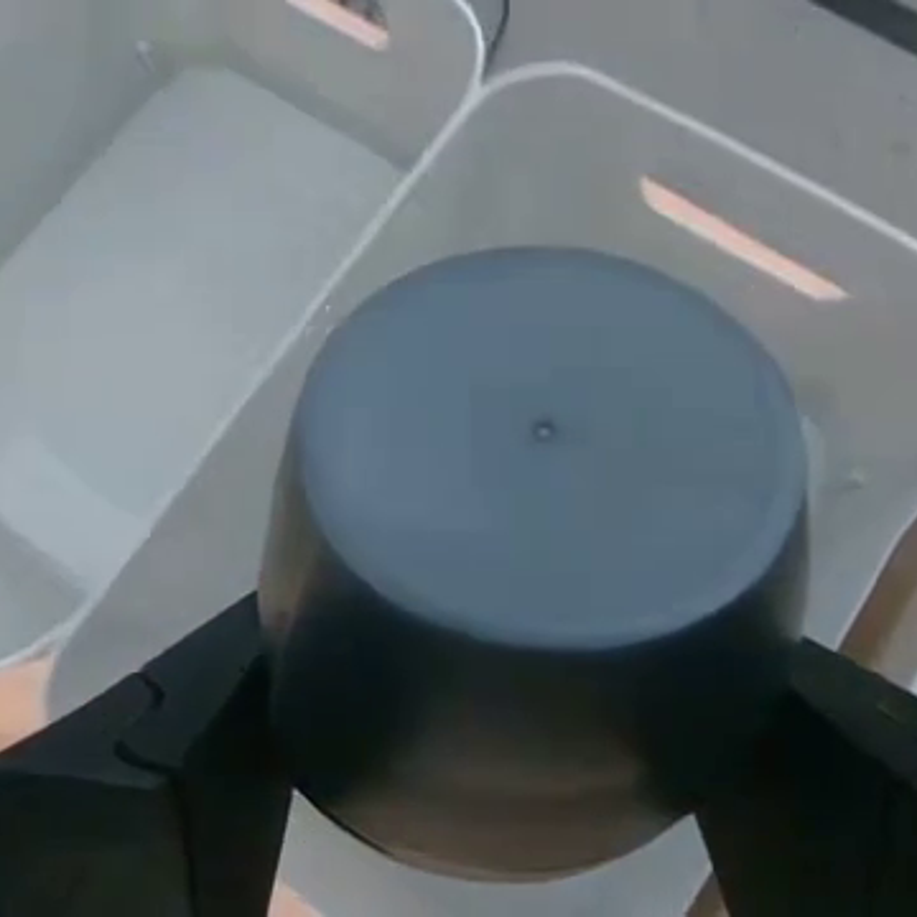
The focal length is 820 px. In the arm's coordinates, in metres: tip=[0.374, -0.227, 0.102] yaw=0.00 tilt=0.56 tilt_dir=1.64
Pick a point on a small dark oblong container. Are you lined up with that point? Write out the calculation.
Small dark oblong container: pixel (543, 510)
Going straight down, the gripper lands at: (500, 592)
Gap right in the picture ≈ 0.001 m
Gap up in the picture ≈ 0.005 m
Picture right, in the arm's axes = (cos(yaw), sin(yaw)) = (cos(0.00), sin(0.00)) = (1.000, 0.000)
Picture up, in the arm's axes = (-sin(yaw), cos(yaw)) = (0.000, 1.000)
Move = gap right × picture right + gap up × picture up = 0.001 × (1.000, 0.000) + 0.005 × (0.000, 1.000) = (0.001, 0.005) m
Goal = tip + move = (0.374, -0.227) + (0.001, 0.005) = (0.375, -0.222) m
Length of the move = √(0.001² + 0.005²) = 0.005 m
Lined up (within 0.02 m)? 0.005 < 0.02, so yes
